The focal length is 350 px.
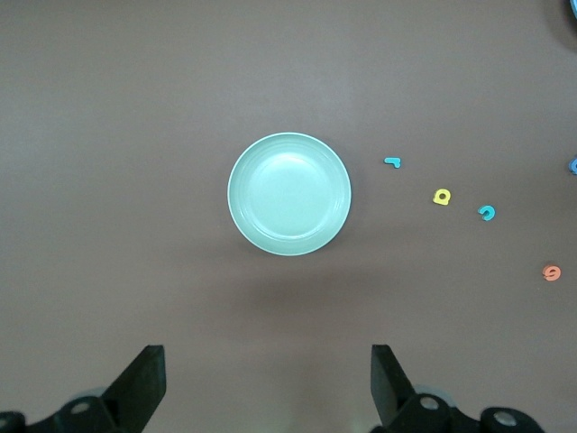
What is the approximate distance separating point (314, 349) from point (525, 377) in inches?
15.08

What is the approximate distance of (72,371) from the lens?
655 millimetres

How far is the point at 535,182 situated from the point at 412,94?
24.8cm

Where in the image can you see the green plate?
[289,193]

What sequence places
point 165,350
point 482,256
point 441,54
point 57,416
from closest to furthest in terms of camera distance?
1. point 57,416
2. point 441,54
3. point 482,256
4. point 165,350

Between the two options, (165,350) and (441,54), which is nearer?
(441,54)

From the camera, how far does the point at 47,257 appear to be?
618 mm

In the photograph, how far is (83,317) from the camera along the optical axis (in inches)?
25.03

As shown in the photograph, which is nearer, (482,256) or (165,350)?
(482,256)

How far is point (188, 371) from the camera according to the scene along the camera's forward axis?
64.7 cm

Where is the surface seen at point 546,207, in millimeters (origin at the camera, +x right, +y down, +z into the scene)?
(421, -21, 570)

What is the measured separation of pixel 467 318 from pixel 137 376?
2.025ft

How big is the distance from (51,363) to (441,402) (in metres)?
0.77

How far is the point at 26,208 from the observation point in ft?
1.98

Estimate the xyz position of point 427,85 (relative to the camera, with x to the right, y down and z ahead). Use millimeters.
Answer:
(213, -211, 543)

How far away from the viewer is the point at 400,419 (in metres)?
0.10

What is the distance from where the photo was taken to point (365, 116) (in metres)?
0.56

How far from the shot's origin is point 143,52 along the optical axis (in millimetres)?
550
